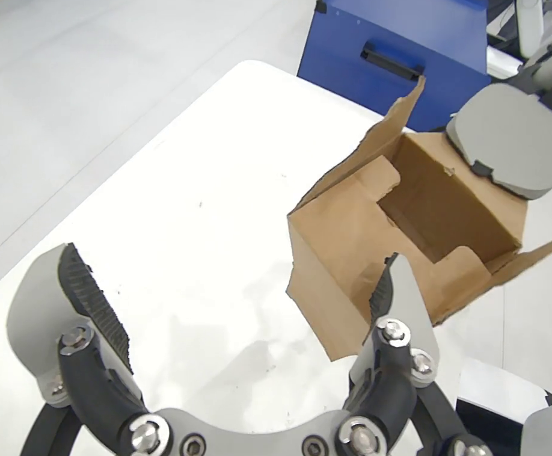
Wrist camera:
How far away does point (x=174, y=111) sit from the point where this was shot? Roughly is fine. Approximately 1568 mm.
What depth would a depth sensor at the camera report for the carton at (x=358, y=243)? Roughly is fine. The camera is 143 mm from the carton at (x=358, y=243).
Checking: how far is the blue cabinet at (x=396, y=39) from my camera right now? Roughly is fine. Maybe 639 mm.
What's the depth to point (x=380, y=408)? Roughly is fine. Depth: 67 mm.
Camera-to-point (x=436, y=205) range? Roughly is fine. 163 mm, roughly.
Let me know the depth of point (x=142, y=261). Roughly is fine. About 380 mm.
